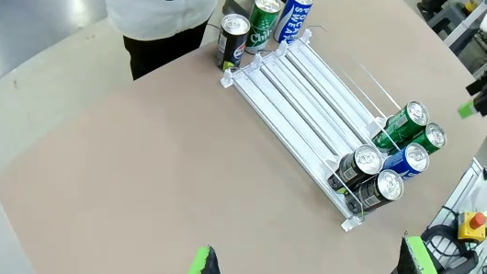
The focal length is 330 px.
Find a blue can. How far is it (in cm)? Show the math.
Pixel: (409, 162)
Edges: (398, 150), (414, 174)
Size in the image = √((414 − 398)² + (174 − 150)²) = 29 px
True size ≈ 4.9 cm
Distance from the camera = focal length × true size ÷ size in the image = 330 × 4.9 ÷ 29 = 55.8 cm
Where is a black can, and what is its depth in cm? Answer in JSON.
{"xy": [233, 24], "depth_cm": 56.5}
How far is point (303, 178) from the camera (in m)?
0.618
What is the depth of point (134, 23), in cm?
76.6
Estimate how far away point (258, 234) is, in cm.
55.6
